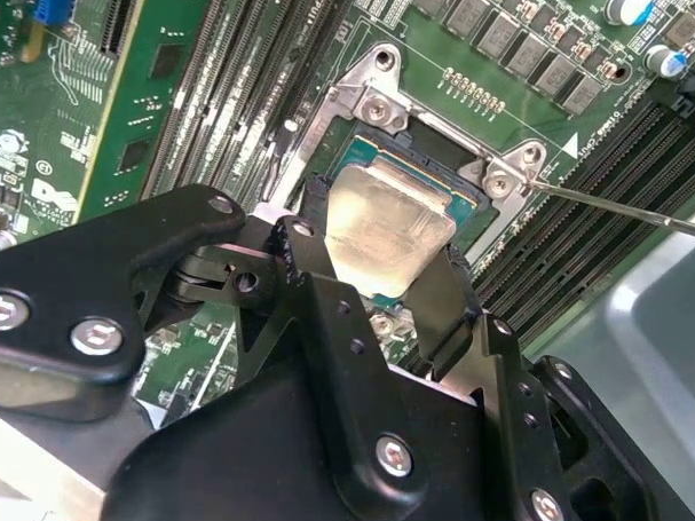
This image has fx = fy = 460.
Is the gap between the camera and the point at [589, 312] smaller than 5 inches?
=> no
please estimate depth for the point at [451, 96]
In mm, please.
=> approximately 136 millimeters
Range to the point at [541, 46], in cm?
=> approximately 12.5 centimeters
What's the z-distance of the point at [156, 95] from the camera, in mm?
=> approximately 124 millimeters
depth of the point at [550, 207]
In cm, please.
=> approximately 15.4 centimeters
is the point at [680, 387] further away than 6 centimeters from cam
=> yes
